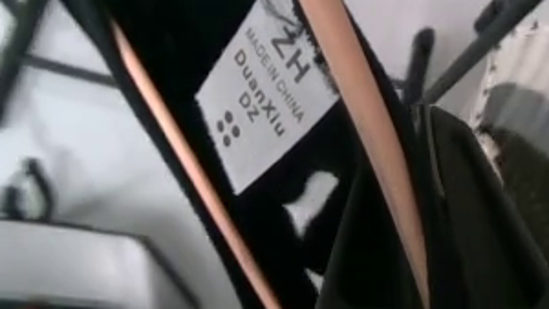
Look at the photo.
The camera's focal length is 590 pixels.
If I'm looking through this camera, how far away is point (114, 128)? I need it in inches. 44.1 inches
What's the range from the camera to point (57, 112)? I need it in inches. 44.2 inches
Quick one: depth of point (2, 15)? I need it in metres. 1.153 metres
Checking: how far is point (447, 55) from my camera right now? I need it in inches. 46.4 inches
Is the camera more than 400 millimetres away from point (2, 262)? Yes
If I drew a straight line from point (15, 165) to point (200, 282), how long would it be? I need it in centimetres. 37.7 centimetres
